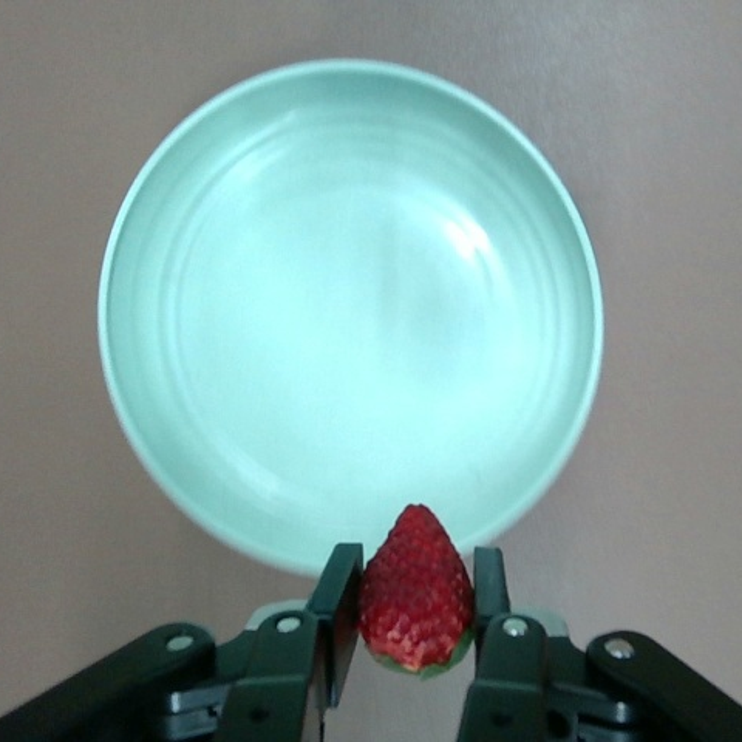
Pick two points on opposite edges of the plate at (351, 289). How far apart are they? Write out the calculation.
Real size: about 19.8 cm
Edge pixels: (101, 344), (598, 279)
Size in the image = sqrt((598 - 101)^2 + (344 - 279)^2) = 501 px
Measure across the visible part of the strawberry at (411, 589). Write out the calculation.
Real size: about 2.6 cm
Edge pixels: (362, 584), (474, 596)
Size in the image = sqrt((474 - 362)^2 + (596 - 584)^2) = 113 px
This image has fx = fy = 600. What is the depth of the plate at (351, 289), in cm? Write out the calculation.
Depth = focal length * real size / size in the image = 600 * 19.8 / 501 = 23.7 cm
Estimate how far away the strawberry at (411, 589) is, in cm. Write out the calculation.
Depth = focal length * real size / size in the image = 600 * 2.6 / 113 = 13.8 cm
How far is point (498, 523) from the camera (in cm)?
24.0
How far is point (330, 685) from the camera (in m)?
0.125
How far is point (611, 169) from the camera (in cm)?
24.2
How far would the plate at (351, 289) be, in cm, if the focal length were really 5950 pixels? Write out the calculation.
Depth = focal length * real size / size in the image = 5950 * 19.8 / 501 = 235.1 cm
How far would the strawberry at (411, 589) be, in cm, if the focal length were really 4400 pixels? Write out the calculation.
Depth = focal length * real size / size in the image = 4400 * 2.6 / 113 = 101.2 cm
